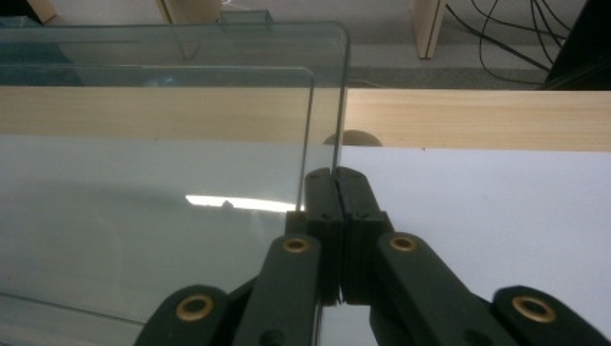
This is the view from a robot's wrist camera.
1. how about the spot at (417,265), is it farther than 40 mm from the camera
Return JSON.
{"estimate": true}
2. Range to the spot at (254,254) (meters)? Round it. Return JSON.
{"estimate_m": 0.18}
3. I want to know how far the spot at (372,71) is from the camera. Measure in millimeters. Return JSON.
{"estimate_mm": 1470}
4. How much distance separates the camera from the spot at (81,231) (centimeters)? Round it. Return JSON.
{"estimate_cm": 20}
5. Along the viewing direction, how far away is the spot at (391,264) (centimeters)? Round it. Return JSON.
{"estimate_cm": 6}
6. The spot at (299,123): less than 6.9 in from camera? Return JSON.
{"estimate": false}
